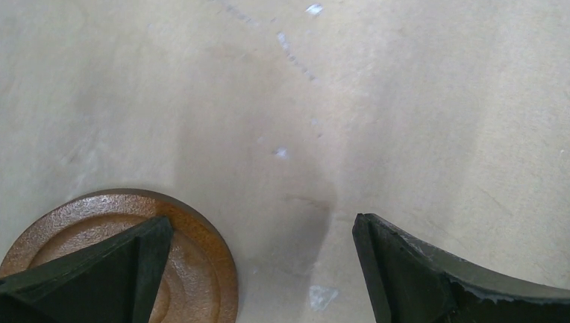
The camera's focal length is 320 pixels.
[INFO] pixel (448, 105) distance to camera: 0.176 m
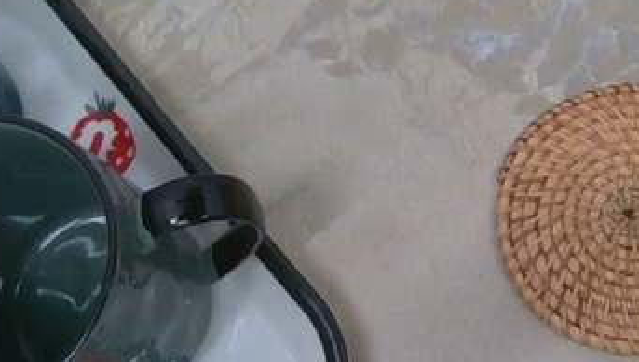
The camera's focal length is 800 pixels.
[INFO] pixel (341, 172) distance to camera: 0.331 m
